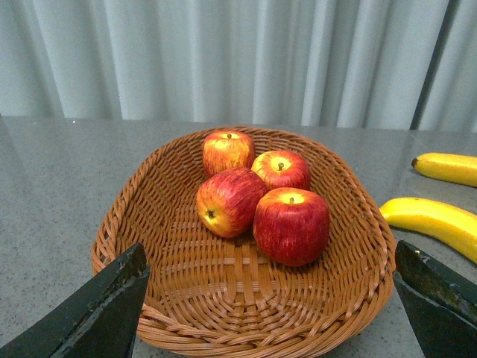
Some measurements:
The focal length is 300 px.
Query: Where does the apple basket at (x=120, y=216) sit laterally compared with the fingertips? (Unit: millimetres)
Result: 110 mm to the left
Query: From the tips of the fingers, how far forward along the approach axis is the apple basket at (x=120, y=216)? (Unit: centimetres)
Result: 13.0 cm
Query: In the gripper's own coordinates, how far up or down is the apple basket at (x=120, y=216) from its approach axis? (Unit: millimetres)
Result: 83 mm down
